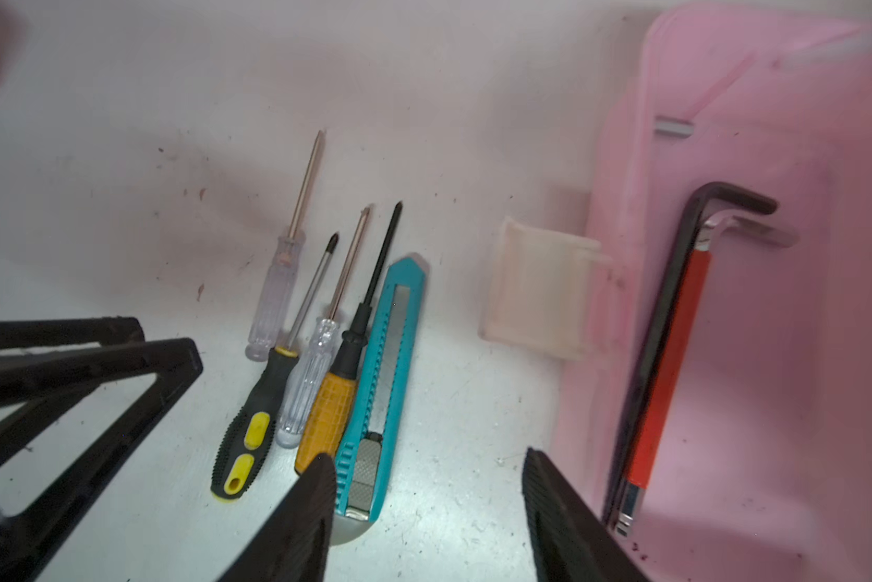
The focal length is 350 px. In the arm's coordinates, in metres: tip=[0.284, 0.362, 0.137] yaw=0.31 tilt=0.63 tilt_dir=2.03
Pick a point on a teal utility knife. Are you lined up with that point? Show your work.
Teal utility knife: at (365, 454)
Going straight down, the gripper lands at: (442, 392)
Error right in the picture ~ -0.043 m
Error up in the picture ~ -0.030 m
Picture right, in the arm's axes = (cos(yaw), sin(yaw)) = (cos(0.31), sin(0.31)) = (0.952, 0.305)
Picture up, in the arm's axes = (-sin(yaw), cos(yaw)) = (-0.305, 0.952)
Move = error right * picture right + error up * picture up = -0.043 * (0.952, 0.305) + (-0.030) * (-0.305, 0.952) = (-0.032, -0.042) m
Target = tip + move = (0.284, 0.362) + (-0.032, -0.042) = (0.252, 0.320) m
Length of the move = sqrt((-0.032)**2 + (-0.042)**2) = 0.053 m
Lined up (within 0.02 m)? 0.053 >= 0.02, so no
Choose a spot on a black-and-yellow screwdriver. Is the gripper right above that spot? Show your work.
Black-and-yellow screwdriver: at (246, 441)
Going straight down, the gripper lands at: (442, 392)
Error right in the picture ~ -0.109 m
Error up in the picture ~ -0.024 m
Picture right, in the arm's axes = (cos(yaw), sin(yaw)) = (cos(0.31), sin(0.31)) = (0.952, 0.305)
Picture up, in the arm's axes = (-sin(yaw), cos(yaw)) = (-0.305, 0.952)
Move = error right * picture right + error up * picture up = -0.109 * (0.952, 0.305) + (-0.024) * (-0.305, 0.952) = (-0.096, -0.056) m
Target = tip + move = (0.284, 0.362) + (-0.096, -0.056) = (0.188, 0.306) m
Length of the move = sqrt((-0.096)**2 + (-0.056)**2) = 0.111 m
Lined up (within 0.02 m)? 0.111 >= 0.02, so no
